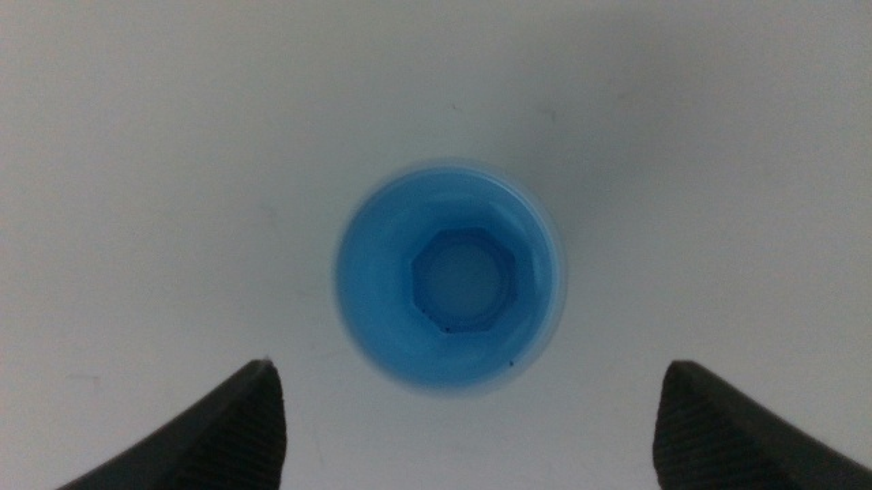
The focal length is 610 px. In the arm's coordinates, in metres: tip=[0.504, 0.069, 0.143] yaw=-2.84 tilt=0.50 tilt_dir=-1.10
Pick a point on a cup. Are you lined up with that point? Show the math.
Cup: at (450, 278)
Going straight down, the gripper lands at: (481, 374)
Offset right in the picture ≈ -0.013 m
Offset up in the picture ≈ 0.040 m
Picture right, in the arm's axes = (cos(yaw), sin(yaw)) = (cos(-2.84), sin(-2.84)) = (-0.955, -0.297)
Picture up, in the arm's axes = (-sin(yaw), cos(yaw)) = (0.297, -0.955)
Move = offset right · picture right + offset up · picture up = -0.013 · (-0.955, -0.297) + 0.040 · (0.297, -0.955) = (0.024, -0.034) m
Goal = tip + move = (0.504, 0.069) + (0.024, -0.034) = (0.528, 0.035) m
Length of the move = √(0.024² + (-0.034)²) = 0.042 m
Lined up (within 0.02 m)? 0.042 ≥ 0.02, so no
